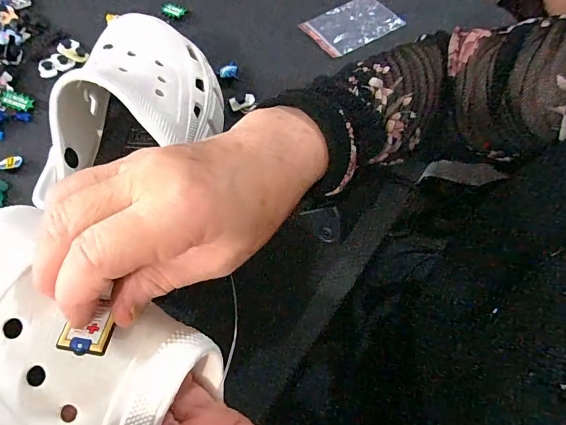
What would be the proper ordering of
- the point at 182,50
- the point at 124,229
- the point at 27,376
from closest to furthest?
the point at 124,229 → the point at 27,376 → the point at 182,50

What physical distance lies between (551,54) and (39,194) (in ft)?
1.11

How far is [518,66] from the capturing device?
25.8 cm

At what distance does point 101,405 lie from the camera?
16.0 cm

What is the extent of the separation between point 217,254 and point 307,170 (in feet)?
0.22

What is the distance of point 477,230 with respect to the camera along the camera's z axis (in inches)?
11.90

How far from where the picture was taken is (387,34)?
465 millimetres

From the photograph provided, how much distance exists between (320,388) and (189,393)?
13.8cm

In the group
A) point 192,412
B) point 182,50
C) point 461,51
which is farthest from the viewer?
point 182,50

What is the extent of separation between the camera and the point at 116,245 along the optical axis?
132mm

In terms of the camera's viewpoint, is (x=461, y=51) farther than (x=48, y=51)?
No

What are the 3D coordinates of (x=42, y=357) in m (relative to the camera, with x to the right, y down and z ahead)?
(-0.106, 0.064, 0.159)

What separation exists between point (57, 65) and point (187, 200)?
38.6 cm

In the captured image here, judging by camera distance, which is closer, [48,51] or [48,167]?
[48,167]

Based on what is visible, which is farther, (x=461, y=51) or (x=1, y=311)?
(x=461, y=51)

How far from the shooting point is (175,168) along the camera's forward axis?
14.4cm

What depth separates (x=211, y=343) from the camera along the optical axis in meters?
0.18

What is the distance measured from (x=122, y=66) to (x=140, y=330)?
0.727ft

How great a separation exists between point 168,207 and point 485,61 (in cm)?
24.6

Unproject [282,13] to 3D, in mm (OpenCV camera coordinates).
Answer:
(-3, -351, 670)

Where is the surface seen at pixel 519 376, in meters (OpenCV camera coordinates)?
(0.164, 0.114, 0.275)

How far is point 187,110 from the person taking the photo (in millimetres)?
298

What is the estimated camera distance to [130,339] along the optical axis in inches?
6.64
